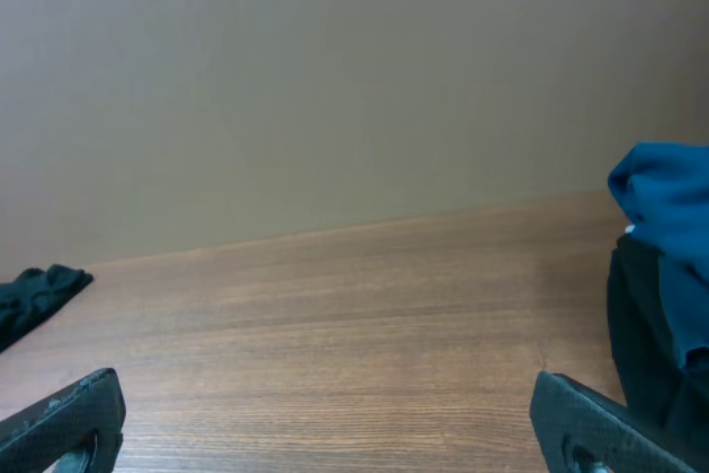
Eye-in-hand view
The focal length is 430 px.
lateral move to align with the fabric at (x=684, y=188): Right by 23.4 centimetres.
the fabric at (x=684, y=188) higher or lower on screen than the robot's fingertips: Higher.
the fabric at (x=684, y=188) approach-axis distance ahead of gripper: 20.3 centimetres.
